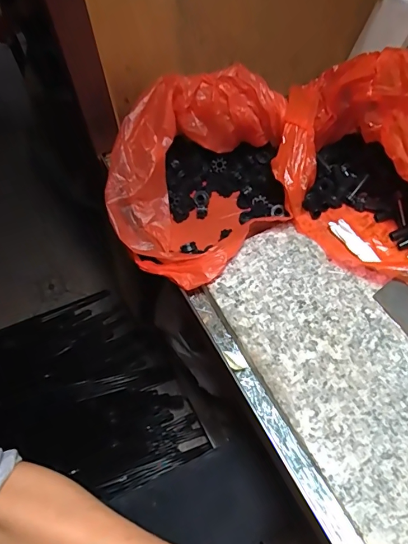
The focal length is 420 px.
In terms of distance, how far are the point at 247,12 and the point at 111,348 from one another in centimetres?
90.0

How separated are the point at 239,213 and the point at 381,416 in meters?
0.28

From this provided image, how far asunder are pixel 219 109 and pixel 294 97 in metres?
0.08

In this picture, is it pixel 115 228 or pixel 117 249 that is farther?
pixel 117 249

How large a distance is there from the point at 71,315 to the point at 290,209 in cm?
99.2

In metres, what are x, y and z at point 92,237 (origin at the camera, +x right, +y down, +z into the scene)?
(-0.376, -0.115, 1.434)

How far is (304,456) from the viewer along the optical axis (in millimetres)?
347

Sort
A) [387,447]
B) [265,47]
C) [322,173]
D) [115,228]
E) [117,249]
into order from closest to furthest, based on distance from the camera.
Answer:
[387,447] → [115,228] → [322,173] → [265,47] → [117,249]

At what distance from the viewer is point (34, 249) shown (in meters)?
1.47

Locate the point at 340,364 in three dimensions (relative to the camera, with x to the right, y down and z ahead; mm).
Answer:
(124, 84, 380)

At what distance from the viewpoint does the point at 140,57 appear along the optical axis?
19.63 inches

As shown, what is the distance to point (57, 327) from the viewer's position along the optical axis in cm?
126.0

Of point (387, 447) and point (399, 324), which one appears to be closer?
point (387, 447)

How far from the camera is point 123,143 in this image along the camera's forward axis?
46.4cm

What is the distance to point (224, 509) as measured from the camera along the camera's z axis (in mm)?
474

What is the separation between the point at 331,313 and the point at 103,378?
813mm

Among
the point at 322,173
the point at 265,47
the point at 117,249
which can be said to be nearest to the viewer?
the point at 322,173

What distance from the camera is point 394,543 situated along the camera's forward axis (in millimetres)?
300

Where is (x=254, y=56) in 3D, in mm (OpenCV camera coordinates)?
(68, -288, 567)

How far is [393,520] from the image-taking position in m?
0.31

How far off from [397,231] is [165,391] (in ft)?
2.84

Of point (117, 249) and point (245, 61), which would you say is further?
point (117, 249)

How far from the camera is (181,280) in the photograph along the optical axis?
0.44 metres
